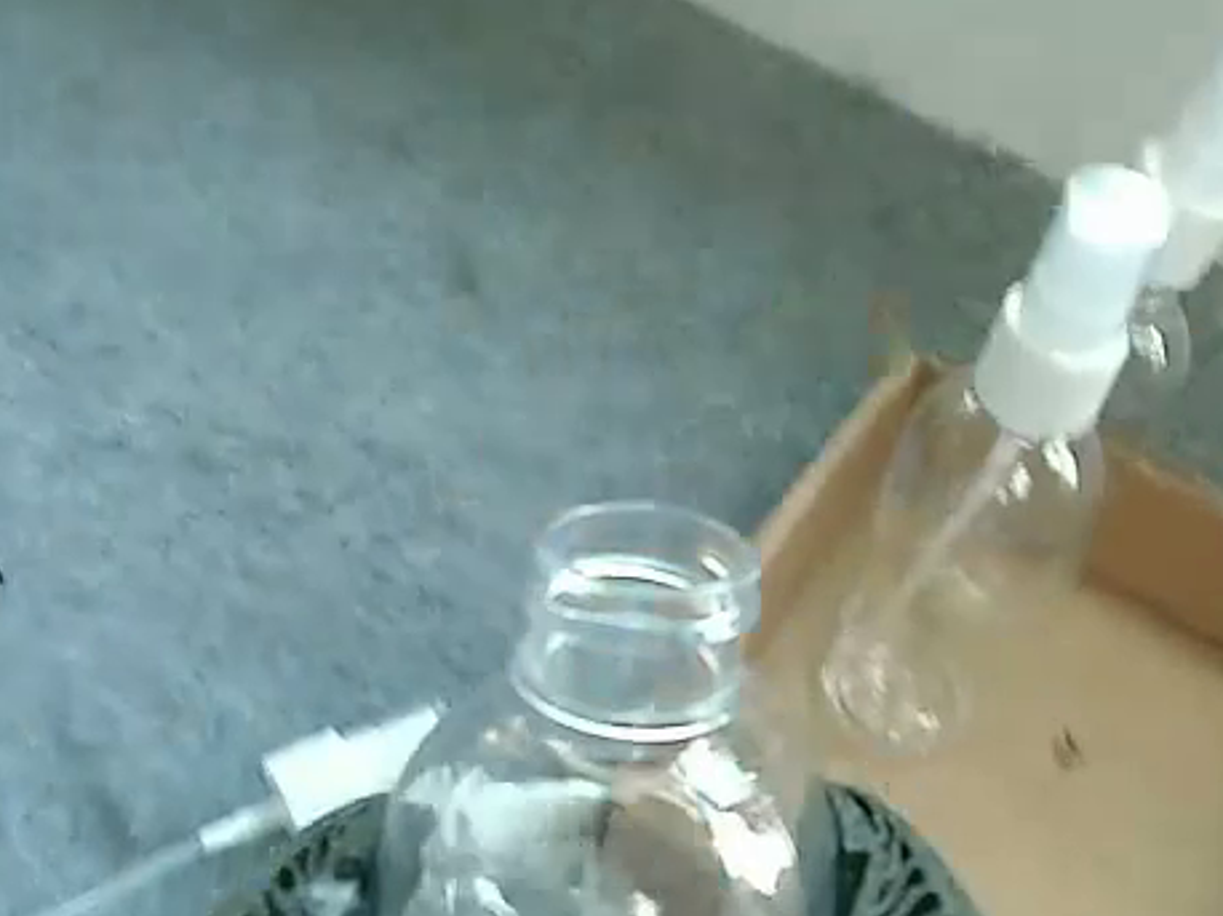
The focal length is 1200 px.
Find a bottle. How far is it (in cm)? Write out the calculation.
Pixel: (989, 503)
Edges: (908, 425), (1101, 489)
Apparent span = sqrt((1101 - 908)^2 + (489 - 425)^2) = 203 px
Physical span ≈ 4.1 cm
Depth = focal length * physical span / apparent span = 1200 * 4.1 / 203 = 24.2 cm
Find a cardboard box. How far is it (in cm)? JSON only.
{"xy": [1218, 885], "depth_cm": 27.7}
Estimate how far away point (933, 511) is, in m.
0.254
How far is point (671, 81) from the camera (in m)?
0.450
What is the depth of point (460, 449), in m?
0.335
